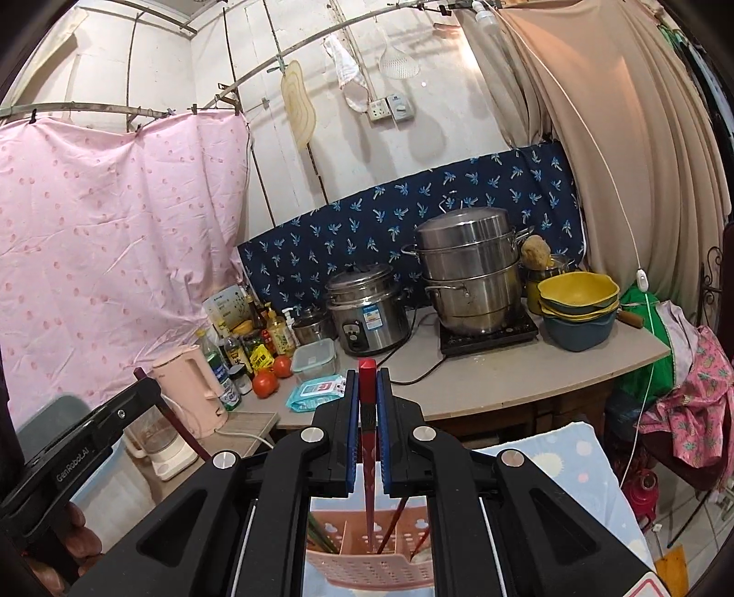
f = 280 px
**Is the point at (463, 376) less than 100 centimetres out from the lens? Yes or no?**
Yes

